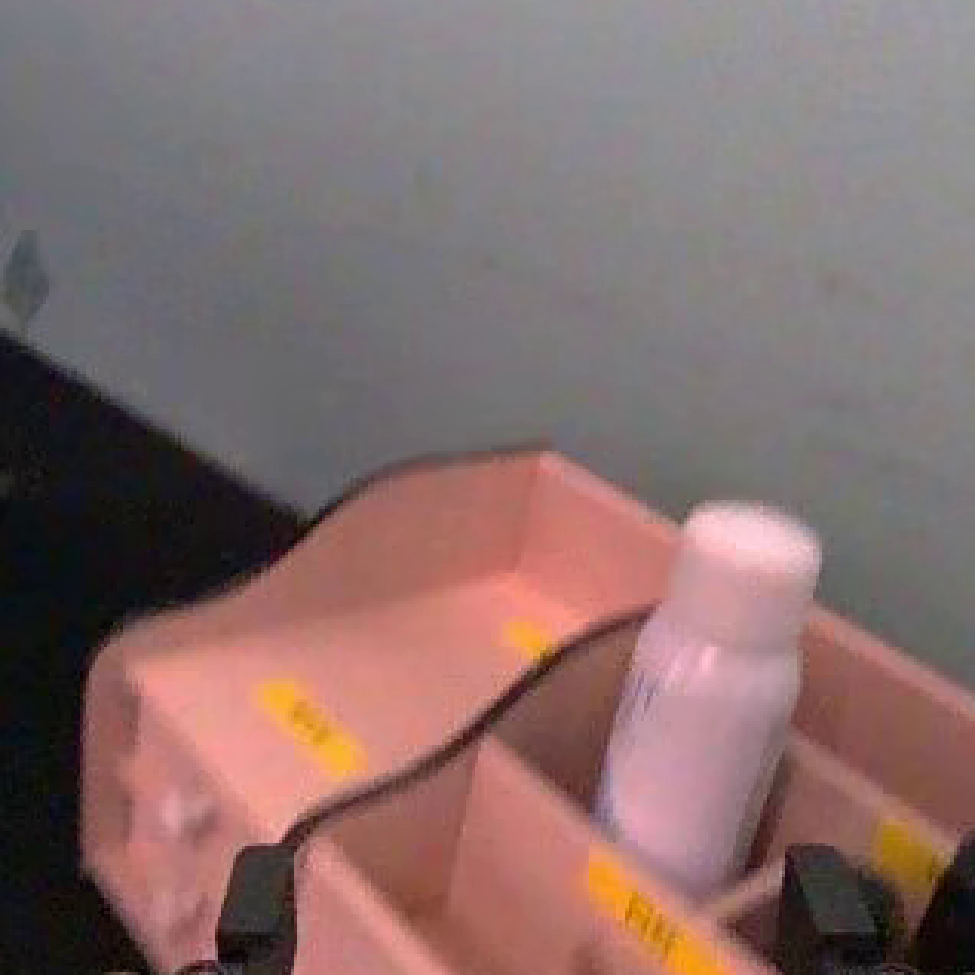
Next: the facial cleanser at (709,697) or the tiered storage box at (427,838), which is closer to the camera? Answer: the facial cleanser
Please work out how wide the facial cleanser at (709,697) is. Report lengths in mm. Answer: around 42 mm
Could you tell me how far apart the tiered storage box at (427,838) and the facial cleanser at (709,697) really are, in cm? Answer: around 10.3 cm
